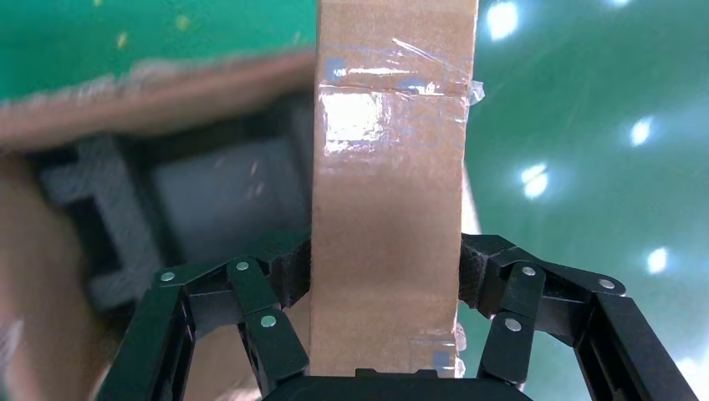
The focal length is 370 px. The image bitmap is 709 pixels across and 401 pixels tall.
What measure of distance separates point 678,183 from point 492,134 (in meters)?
0.349

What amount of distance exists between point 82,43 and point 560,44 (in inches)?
26.42

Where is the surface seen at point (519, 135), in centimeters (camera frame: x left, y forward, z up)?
(-24.9, 55.6, 10.6)

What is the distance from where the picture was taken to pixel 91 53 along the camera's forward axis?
46.1cm

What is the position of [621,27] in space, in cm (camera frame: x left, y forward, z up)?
(-42.0, 57.3, 28.2)

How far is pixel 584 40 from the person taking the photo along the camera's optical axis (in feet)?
1.846

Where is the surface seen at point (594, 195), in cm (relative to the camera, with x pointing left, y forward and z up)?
(-38.3, 58.5, 1.4)

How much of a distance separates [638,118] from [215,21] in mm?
665

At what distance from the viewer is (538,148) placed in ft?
1.845

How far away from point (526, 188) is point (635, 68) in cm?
26.8

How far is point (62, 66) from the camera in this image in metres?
0.454

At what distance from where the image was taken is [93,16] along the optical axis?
46.0cm

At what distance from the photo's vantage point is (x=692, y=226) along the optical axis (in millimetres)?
621

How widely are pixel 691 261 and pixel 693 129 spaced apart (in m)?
0.226

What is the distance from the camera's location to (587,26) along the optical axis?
562mm

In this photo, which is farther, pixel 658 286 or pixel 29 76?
pixel 658 286

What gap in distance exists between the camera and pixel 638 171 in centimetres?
59.5

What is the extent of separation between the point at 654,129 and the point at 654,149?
3.4 centimetres

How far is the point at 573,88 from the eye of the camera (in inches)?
22.25
